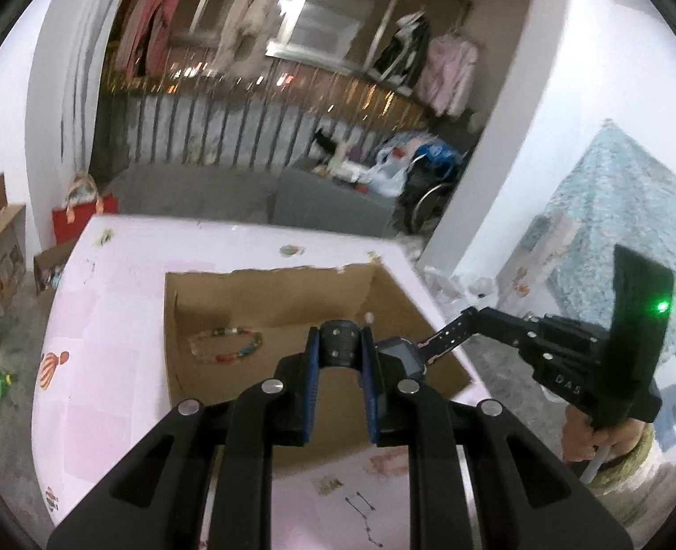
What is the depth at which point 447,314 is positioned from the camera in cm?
135.1

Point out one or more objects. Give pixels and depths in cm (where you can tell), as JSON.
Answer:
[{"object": "pink table", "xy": [117, 323], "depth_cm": 29.3}, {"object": "multicoloured bead bracelet", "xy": [226, 343]}]

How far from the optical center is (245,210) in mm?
1612

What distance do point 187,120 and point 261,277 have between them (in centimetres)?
212.8

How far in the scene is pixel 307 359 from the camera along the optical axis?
0.093m

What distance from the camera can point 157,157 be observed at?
1750 millimetres

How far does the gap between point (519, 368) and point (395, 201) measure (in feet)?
3.717

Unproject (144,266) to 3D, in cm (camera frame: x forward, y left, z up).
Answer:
(39.0, 33.7, 1.2)

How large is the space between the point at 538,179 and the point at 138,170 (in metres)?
2.742

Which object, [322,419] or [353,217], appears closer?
[322,419]

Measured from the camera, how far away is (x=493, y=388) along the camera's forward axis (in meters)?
1.053

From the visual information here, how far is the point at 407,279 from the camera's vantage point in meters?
0.620

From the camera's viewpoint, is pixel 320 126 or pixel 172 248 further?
pixel 320 126

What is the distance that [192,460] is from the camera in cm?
4.8

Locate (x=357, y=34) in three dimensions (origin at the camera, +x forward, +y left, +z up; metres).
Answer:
(1.710, -0.164, 2.104)

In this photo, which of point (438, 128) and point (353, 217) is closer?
point (353, 217)

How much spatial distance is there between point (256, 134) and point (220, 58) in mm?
943

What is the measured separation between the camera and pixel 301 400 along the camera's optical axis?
7.3 centimetres
